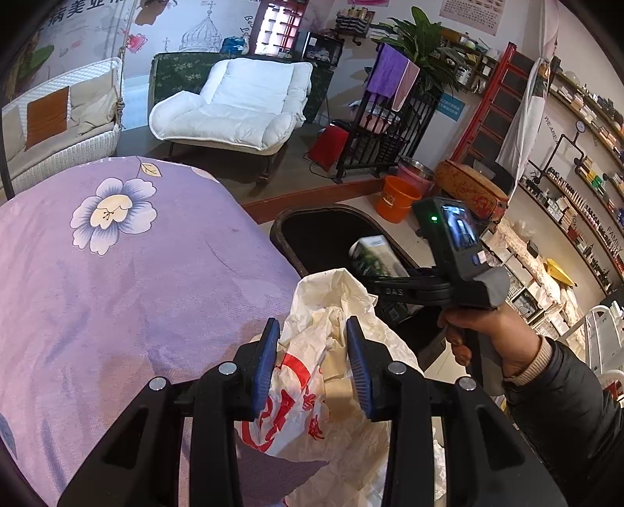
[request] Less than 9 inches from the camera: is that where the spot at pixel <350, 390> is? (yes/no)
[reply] Yes
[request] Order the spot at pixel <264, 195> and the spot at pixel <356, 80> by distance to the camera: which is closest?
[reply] The spot at pixel <264, 195>
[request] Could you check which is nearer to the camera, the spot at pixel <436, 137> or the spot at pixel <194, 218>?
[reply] The spot at pixel <194, 218>
